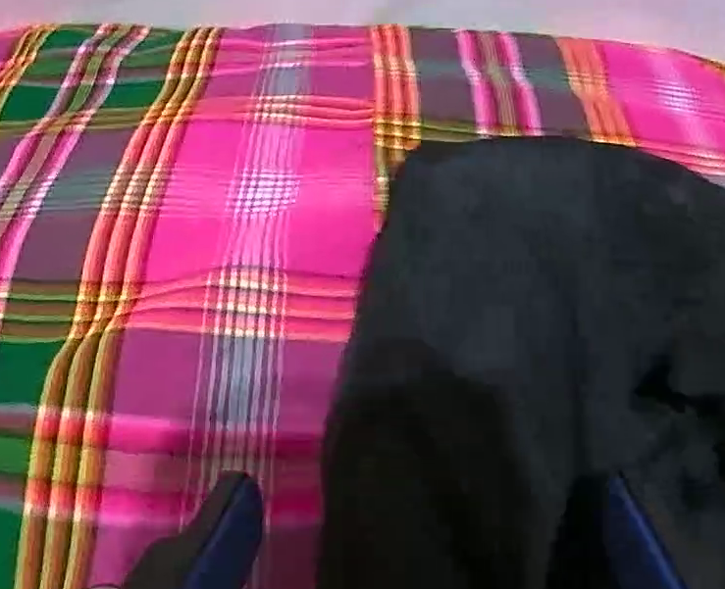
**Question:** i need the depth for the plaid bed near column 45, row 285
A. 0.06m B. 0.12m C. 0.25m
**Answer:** C.

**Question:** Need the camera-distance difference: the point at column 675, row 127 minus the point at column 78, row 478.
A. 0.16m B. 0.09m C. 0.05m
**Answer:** A.

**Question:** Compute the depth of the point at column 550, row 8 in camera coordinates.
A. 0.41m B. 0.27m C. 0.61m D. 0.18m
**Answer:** A.

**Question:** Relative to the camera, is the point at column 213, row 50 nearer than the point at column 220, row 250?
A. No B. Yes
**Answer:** A.

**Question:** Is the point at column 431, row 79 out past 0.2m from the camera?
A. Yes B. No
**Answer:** A.

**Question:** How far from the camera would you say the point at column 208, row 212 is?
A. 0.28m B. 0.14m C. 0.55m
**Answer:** A.

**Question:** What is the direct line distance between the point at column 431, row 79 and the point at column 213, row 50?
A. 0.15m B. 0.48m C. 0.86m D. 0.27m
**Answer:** A.

